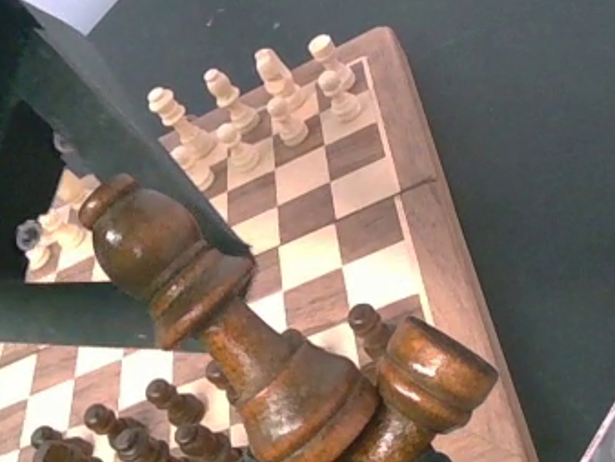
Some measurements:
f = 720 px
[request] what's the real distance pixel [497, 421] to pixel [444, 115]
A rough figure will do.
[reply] The estimated distance from pixel [444, 115] to pixel [497, 421] is 20 cm.
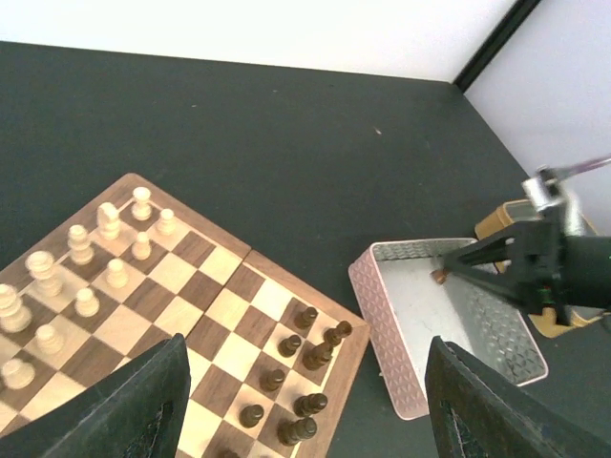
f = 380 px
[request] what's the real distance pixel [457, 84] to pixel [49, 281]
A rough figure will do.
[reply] The estimated distance from pixel [49, 281] to pixel [457, 84] is 88 cm.
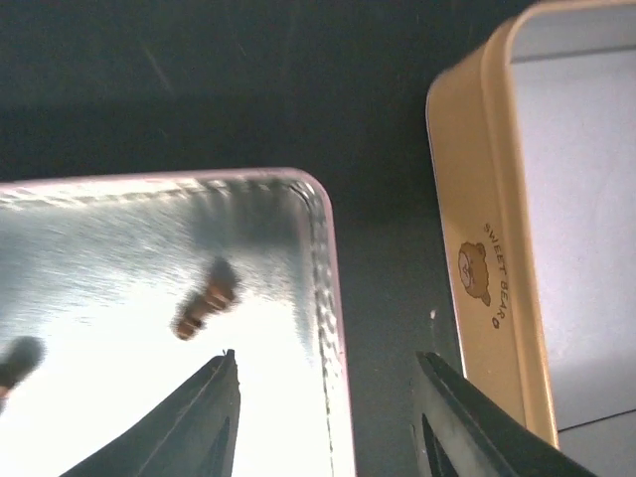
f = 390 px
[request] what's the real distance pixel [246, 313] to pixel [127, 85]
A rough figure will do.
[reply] The estimated distance from pixel [127, 85] to pixel [246, 313] is 11 cm.
